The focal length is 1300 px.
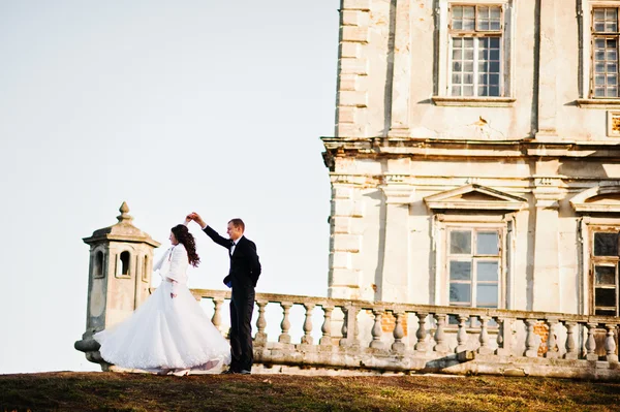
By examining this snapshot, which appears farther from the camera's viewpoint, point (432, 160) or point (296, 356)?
point (432, 160)

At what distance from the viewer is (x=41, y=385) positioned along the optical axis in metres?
15.4

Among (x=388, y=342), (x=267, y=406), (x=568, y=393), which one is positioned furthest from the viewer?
(x=388, y=342)

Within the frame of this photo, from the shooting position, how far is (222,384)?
639 inches

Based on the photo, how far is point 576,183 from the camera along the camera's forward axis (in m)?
24.7

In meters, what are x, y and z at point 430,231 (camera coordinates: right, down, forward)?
(2.27, 0.49, 24.59)

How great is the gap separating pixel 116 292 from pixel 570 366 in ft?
23.7

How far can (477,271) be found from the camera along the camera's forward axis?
80.0ft

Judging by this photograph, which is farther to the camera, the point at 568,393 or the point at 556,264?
the point at 556,264

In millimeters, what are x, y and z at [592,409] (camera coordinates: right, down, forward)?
(3678, 2649, 16953)

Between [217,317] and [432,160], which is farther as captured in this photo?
[432,160]

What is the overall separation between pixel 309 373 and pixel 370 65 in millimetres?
7696

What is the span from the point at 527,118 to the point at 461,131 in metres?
1.31

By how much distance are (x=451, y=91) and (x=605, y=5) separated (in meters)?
3.44

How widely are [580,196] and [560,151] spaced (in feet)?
3.15

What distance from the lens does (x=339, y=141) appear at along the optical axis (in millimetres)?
24812

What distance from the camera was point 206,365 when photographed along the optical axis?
16.9 metres

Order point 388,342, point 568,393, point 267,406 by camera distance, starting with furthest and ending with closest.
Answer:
point 388,342 > point 568,393 > point 267,406

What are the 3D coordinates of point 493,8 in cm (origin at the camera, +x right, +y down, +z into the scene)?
(359, -387, 2553)

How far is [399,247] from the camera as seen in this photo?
2456 cm

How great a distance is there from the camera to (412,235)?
24656 millimetres

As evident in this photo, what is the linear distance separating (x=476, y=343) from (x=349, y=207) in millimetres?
4631

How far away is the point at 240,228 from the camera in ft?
57.8
